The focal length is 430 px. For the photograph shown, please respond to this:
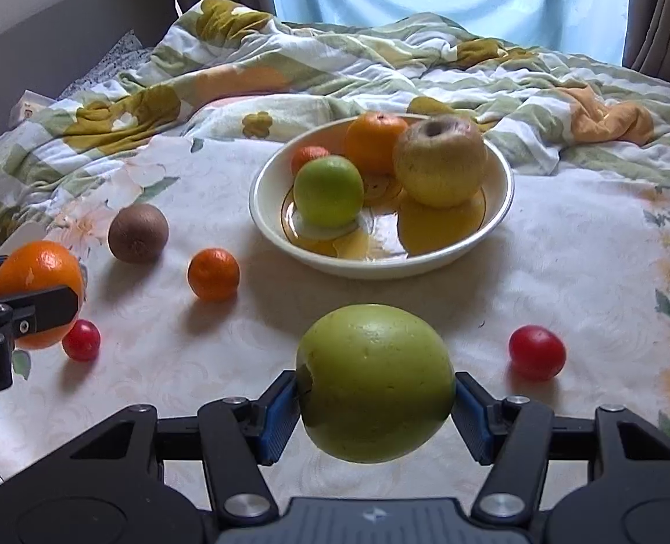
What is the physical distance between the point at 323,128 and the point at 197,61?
0.901 meters

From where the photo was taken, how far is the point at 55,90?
3.603ft

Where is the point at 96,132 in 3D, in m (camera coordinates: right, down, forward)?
(-0.607, -0.348, 0.933)

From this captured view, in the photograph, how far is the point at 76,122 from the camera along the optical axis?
2.975 feet

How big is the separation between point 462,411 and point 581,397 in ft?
0.469

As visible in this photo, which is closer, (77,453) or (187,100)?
(77,453)

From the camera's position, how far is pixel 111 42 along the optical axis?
4.102 feet

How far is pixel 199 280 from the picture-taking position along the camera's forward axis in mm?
281

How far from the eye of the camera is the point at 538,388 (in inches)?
8.53

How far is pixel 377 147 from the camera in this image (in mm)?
334

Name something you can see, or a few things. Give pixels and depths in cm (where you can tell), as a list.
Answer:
- green apple (376, 389): 10.8 cm
- cream bowl (273, 185): 34.8 cm
- small mandarin (308, 155)
- kiwi (138, 232): 31.8 cm
- yellowish apple (439, 161): 28.1 cm
- white floral cloth (599, 268): 26.6 cm

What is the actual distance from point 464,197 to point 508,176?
0.037 meters

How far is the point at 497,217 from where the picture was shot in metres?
0.264

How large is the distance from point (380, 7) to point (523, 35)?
0.524 metres

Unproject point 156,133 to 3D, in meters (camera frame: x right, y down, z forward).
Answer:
(-0.444, -0.338, 0.969)

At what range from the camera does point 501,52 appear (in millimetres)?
999

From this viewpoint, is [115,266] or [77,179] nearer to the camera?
[115,266]

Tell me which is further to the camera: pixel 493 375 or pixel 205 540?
pixel 493 375
